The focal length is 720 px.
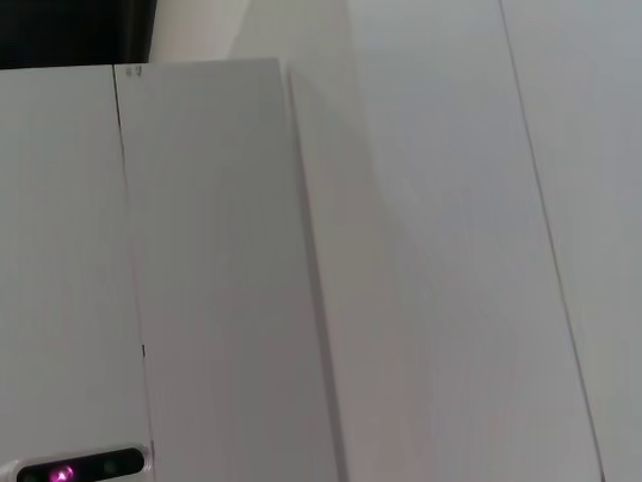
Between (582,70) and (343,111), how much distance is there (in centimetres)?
63.9

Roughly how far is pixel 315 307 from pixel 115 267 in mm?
419

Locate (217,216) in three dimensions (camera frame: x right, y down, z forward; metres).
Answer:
(-0.218, -0.052, 1.518)

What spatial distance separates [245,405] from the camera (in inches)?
57.01

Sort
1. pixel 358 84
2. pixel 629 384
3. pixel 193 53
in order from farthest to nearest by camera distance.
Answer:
pixel 193 53 > pixel 358 84 > pixel 629 384

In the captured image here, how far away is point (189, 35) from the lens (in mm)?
2561

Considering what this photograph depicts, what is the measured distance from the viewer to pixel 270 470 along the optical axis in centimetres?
143.0

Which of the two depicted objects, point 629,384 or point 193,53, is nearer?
point 629,384

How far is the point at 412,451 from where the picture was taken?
3.666 ft

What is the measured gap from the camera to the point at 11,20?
3950 millimetres

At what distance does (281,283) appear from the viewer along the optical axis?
1.51m

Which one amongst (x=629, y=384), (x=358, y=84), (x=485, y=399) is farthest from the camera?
(x=358, y=84)

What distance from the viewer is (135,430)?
140.3 centimetres

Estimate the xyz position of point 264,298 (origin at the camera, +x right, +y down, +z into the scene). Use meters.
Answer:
(-0.118, 0.121, 1.499)

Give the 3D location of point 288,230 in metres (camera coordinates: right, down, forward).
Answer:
(-0.070, -0.022, 1.536)

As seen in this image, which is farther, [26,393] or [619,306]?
[26,393]

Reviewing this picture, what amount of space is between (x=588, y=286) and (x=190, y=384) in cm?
93.3

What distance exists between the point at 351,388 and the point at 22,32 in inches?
135.34

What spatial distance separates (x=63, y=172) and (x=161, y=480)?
64.9 cm

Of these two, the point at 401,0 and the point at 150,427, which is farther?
the point at 150,427

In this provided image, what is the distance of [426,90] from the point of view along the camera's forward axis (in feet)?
3.12

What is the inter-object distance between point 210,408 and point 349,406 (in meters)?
0.28

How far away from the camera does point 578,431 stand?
0.74m
